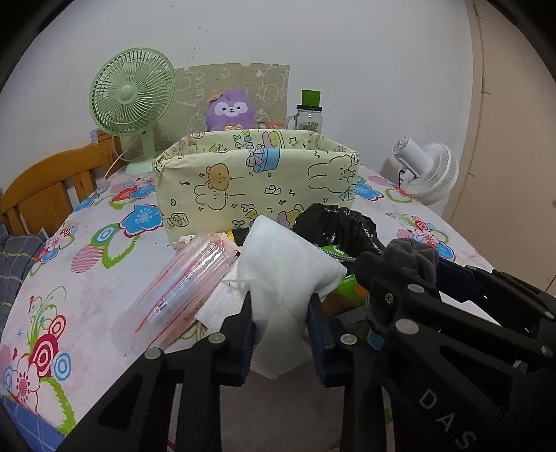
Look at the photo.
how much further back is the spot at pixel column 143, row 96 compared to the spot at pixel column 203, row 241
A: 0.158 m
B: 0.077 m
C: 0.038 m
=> A
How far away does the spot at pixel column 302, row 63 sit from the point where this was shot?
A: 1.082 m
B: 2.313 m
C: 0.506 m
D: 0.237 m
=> C
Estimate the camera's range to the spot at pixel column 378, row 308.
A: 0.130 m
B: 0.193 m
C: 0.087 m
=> C
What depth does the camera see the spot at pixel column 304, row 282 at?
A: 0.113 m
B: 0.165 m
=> A
